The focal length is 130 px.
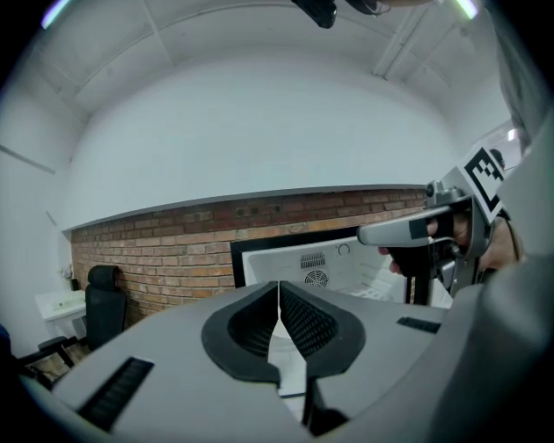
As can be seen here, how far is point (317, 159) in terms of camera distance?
22.75 inches

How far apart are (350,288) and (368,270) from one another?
100 mm

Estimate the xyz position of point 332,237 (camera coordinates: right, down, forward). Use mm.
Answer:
(108, 32, 244)

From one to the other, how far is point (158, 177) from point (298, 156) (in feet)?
2.331

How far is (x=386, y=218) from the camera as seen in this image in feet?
2.316

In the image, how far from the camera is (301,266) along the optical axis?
44.2 cm

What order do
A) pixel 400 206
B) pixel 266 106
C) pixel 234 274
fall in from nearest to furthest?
1. pixel 234 274
2. pixel 266 106
3. pixel 400 206

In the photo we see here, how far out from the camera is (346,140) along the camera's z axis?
1.982ft

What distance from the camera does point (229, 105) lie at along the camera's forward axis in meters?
0.588

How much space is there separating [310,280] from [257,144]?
2.035ft

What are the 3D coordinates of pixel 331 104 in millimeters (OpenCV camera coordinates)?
(339, -738, 630)

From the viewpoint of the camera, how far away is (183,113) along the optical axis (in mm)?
569

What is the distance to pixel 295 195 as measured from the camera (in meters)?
0.688

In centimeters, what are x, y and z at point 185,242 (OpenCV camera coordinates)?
(-49.2, 11.4, 63.5)

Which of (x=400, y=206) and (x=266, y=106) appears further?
(x=400, y=206)

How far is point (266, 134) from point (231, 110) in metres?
0.278

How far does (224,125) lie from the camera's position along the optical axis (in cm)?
57.3

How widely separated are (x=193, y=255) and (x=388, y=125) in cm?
152.1

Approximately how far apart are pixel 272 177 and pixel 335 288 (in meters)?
0.506

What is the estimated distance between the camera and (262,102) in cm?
60.1

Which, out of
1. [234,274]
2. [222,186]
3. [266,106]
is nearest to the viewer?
[234,274]

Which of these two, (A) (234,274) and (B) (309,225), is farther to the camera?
(B) (309,225)

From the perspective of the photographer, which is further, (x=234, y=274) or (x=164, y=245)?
(x=164, y=245)
